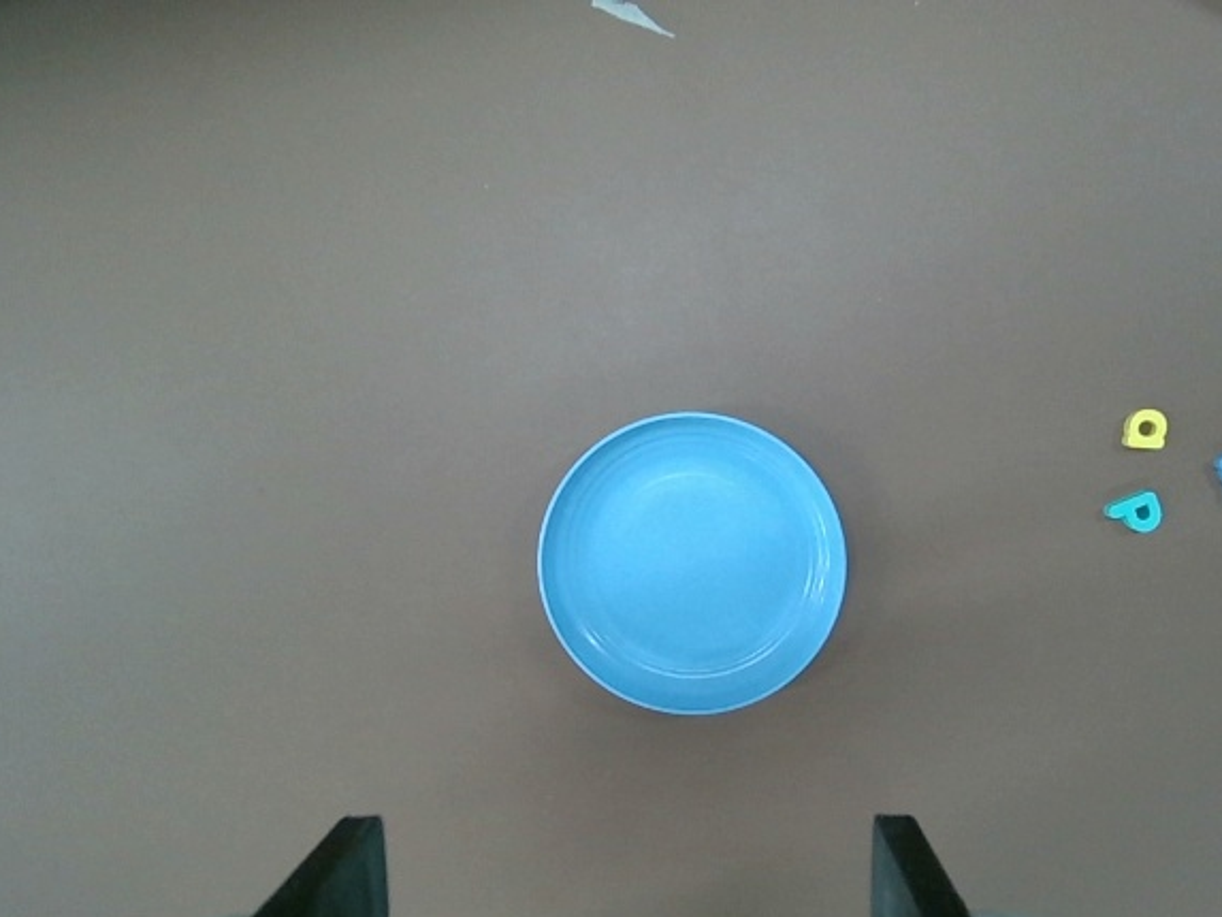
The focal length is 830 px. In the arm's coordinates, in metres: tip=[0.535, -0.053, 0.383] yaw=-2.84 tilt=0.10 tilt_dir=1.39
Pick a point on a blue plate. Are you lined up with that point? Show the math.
Blue plate: pixel (692, 544)
Spot straight below the gripper: (695, 510)
Offset right in the image ≈ -0.003 m
Offset up in the image ≈ -0.022 m
Image right, in the arm's axes = (cos(yaw), sin(yaw)) = (cos(-2.84), sin(-2.84)) = (-0.955, -0.297)
Image up, in the arm's axes = (-sin(yaw), cos(yaw)) = (0.297, -0.955)
Move = offset right × image right + offset up × image up = -0.003 × (-0.955, -0.297) + (-0.022) × (0.297, -0.955) = (-0.004, 0.022) m
Goal = tip + move = (0.535, -0.053) + (-0.004, 0.022) = (0.531, -0.031) m
Length of the move = √((-0.004)² + 0.022²) = 0.022 m
Lined up (within 0.02 m)? 0.022 ≥ 0.02, so no
